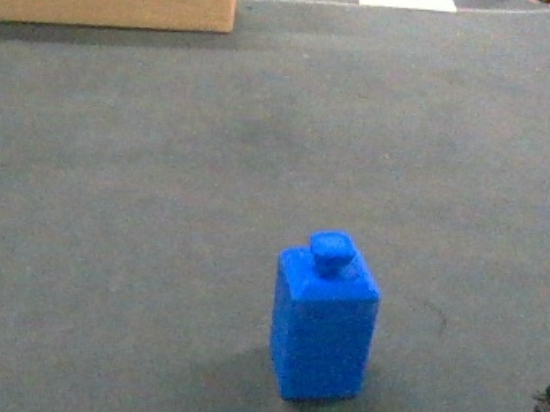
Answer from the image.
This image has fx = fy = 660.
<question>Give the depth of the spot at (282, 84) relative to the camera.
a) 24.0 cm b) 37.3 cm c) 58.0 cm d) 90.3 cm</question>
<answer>d</answer>
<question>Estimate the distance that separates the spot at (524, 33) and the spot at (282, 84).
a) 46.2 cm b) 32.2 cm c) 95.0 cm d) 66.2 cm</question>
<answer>d</answer>
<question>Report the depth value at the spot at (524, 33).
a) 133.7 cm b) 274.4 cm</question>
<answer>a</answer>
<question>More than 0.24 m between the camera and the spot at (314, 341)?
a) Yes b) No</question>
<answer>a</answer>
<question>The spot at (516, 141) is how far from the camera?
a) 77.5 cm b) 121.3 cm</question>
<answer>a</answer>
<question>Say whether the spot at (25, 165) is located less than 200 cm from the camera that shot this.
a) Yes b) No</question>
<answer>a</answer>
